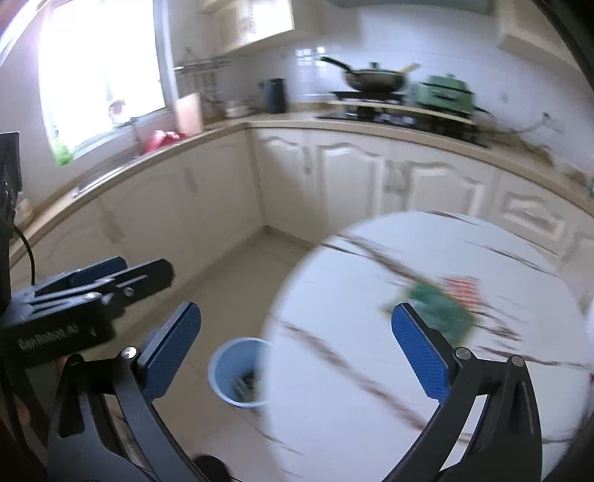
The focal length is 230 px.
Quick one: depth of the green appliance, in cm? Digits only. (Use skip if it's out of view.) 55.3
How far off is the surface at <201, 290> from whoever took this picture, in cm? Digits only. 122.0
Point to the small light-blue plastic bin, then give the depth in cm. (Use skip if it's out of view.) <238, 371>, 74.8 cm
Depth check: which is nearer the camera, the surface at <207, 157> or the dark cylindrical jug? (Use skip if it's out of view.) surface at <207, 157>
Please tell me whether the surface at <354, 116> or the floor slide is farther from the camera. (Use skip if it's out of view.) skip
